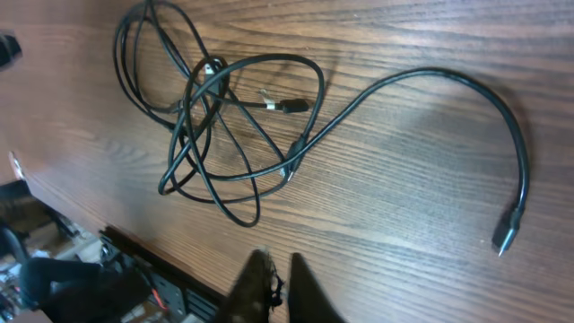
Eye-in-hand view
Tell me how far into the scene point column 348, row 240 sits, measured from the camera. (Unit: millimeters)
273 mm

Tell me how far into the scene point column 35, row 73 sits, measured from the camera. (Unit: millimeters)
506 mm

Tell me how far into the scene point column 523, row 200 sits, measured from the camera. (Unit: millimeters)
181 mm

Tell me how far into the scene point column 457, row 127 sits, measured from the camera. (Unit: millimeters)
192 mm

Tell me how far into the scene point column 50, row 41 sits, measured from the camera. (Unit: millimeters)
438 mm

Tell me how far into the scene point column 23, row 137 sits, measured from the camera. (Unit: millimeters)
663 mm

